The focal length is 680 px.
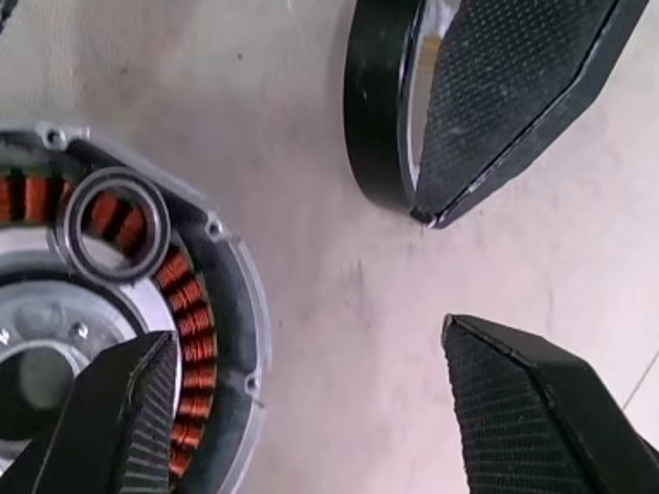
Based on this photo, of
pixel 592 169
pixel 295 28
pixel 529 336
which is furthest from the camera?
pixel 592 169

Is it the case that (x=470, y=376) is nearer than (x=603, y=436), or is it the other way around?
(x=603, y=436)

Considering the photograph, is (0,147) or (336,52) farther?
(336,52)

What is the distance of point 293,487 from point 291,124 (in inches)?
3.97

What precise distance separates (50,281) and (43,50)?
0.047 m

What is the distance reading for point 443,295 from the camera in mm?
223

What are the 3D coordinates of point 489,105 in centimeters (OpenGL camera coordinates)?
(2.6, 2.3, -11.6)

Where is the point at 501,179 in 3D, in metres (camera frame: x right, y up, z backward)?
(0.029, 0.011, -0.120)

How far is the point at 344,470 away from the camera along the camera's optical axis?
20.5 centimetres

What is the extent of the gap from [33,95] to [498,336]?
0.097 m

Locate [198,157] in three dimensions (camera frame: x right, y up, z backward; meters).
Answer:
(-0.030, 0.021, -0.157)

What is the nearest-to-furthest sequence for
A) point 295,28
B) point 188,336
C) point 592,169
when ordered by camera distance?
point 188,336
point 295,28
point 592,169

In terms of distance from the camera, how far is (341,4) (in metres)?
0.177

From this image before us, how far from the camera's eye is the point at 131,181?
0.388ft

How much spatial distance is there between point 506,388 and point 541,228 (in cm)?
17.8

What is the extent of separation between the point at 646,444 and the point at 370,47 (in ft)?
0.392

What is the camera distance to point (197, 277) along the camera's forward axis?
0.432ft

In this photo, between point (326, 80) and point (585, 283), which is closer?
point (326, 80)

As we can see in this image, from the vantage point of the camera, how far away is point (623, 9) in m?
0.109

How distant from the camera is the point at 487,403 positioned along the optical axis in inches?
3.51

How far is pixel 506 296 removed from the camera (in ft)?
0.800

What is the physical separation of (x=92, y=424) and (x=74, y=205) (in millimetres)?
55

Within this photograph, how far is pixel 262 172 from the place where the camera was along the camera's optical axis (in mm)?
171
